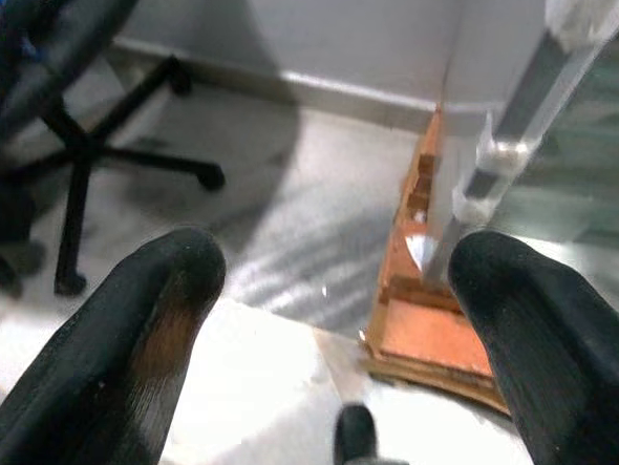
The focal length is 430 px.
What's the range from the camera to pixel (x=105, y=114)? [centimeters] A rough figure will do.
91 centimeters
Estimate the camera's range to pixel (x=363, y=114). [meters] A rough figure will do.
0.94 meters
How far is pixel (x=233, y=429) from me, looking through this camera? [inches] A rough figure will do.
28 inches
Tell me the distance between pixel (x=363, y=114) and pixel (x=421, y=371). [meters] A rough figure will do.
0.55 meters
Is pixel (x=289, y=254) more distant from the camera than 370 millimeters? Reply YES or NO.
YES
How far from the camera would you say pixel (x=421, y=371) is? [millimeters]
691 millimeters
